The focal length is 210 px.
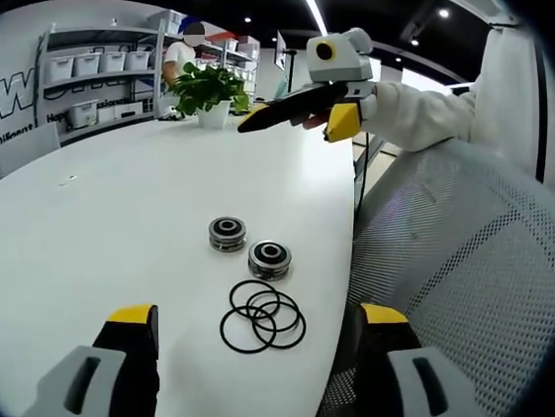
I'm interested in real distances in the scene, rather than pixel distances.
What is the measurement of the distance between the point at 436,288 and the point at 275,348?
0.151m

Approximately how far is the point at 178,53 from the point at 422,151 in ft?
6.023

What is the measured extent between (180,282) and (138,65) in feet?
8.392

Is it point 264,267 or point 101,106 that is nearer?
point 264,267

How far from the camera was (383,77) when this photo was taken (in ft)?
13.388

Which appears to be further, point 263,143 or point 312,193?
point 263,143

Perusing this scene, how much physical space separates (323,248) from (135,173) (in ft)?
1.288

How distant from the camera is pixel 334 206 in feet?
1.126

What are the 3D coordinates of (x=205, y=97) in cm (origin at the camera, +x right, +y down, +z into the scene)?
(-29.1, -46.0, 74.0)

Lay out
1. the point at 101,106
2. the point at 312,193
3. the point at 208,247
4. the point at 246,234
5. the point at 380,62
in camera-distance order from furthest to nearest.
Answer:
the point at 380,62 → the point at 101,106 → the point at 312,193 → the point at 246,234 → the point at 208,247

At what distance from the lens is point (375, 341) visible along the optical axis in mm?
68

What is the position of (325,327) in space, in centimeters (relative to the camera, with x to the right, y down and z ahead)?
(4.2, 10.0, 15.4)

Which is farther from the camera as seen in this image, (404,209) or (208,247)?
(404,209)

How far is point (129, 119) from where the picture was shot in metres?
1.754

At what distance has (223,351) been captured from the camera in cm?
12.4

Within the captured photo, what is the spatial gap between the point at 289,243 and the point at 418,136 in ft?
0.835

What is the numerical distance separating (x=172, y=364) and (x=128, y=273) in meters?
0.105

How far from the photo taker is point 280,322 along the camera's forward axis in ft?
0.507

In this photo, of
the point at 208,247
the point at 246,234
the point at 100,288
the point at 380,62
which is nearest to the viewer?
the point at 100,288

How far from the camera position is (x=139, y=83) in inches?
78.25

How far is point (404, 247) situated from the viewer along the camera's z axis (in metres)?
0.217

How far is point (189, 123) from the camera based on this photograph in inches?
37.09

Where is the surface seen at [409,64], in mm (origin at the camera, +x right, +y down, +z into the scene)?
(3456, -3684, 3615)
